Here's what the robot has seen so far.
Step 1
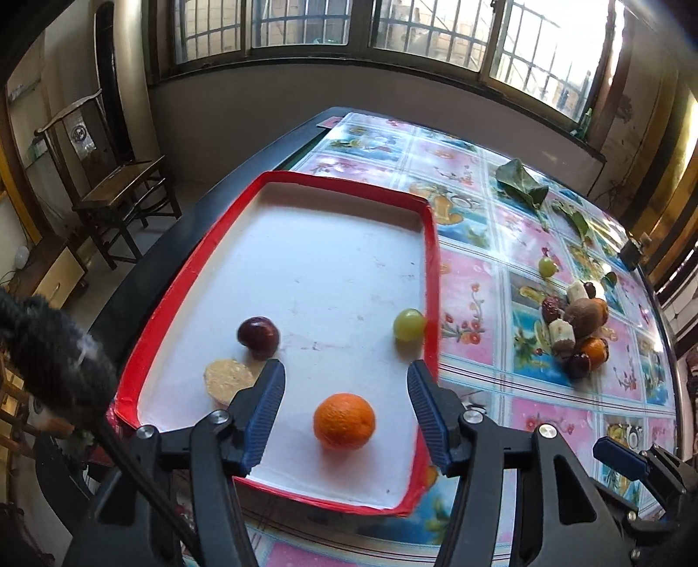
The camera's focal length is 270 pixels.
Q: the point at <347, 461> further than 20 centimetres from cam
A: No
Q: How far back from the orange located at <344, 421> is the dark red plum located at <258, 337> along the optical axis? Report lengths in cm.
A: 4.0
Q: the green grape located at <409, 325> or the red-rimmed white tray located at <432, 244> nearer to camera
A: green grape
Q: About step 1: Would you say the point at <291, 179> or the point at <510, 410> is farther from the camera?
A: point at <291, 179>
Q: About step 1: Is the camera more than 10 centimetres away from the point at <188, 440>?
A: No
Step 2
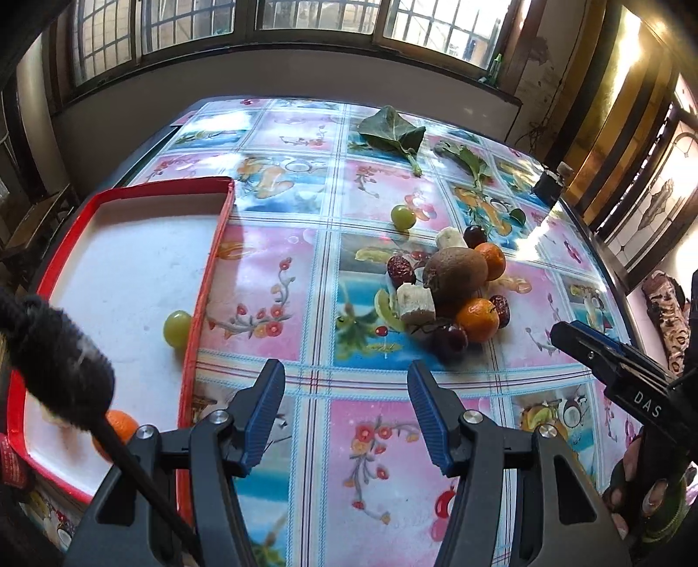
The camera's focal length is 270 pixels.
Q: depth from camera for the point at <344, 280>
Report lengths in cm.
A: 21.6
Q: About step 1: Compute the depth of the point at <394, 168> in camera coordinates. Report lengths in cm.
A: 37.8
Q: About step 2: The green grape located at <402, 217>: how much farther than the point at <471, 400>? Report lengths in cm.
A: 7.4
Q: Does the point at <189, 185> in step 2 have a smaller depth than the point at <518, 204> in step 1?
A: Yes
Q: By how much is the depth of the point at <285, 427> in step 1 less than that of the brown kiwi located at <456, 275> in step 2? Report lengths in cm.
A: 3.3
